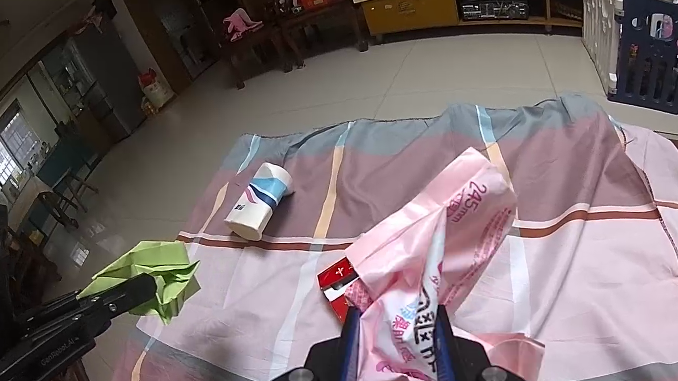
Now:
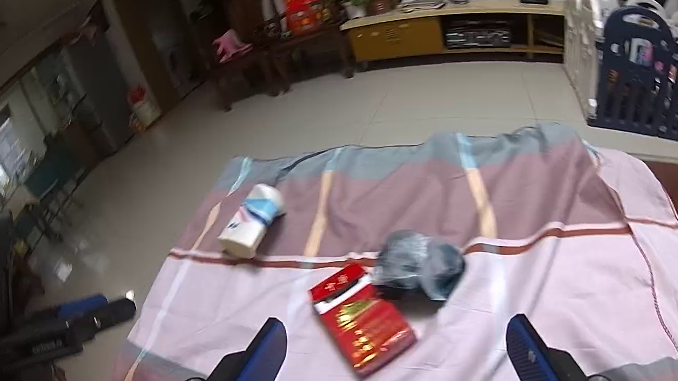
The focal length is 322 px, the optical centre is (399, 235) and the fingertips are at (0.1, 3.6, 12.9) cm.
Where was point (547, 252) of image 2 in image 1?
[572, 236]
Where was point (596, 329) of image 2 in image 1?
[621, 322]
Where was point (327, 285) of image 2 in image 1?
[337, 269]
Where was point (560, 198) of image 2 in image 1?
[585, 177]
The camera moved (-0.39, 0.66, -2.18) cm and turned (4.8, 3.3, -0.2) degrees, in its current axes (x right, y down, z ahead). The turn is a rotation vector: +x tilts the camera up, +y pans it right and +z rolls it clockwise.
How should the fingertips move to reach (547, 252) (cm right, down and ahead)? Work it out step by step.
Match in image 1: (572, 236)
Lens distortion: too large to triangulate
Depth by eye ≈ 27.4 cm
Right of the camera ≈ 13.6 cm
Down from the camera ≈ 1.6 cm
From the fingertips = (right, down, depth) − fingertips = (13.6, 1.6, 27.4) − (0.1, 3.6, 12.9) = (13.5, -2.0, 14.5) cm
Between the fingers? no
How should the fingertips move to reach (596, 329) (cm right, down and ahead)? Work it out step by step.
Match in image 1: (621, 322)
Lens distortion: noticeable, but triangulation still works here
With the camera's turn undone = (621, 322) rotated by (-4.8, -3.3, 0.2) degrees = (600, 349)
Shift in y = 349 − 329 = 20 px
Pixels from centre = 349 − 235 = 114 px
Depth = (focal length × move down − pixels from centre × move ahead) ÷ shift = (322 × 0.66 − 114 × (-2.18)) ÷ 20 = (212.52 − (-248.52)) ÷ 20 = 461.04 ÷ 20 = 23.1 cm
Right of the camera ≈ 16.9 cm
Down from the camera ≈ 8.1 cm
From the fingertips = (right, down, depth) − fingertips = (16.9, 8.1, 23.1) − (0.1, 3.6, 12.9) = (16.8, 4.5, 10.2) cm
Between the fingers? no
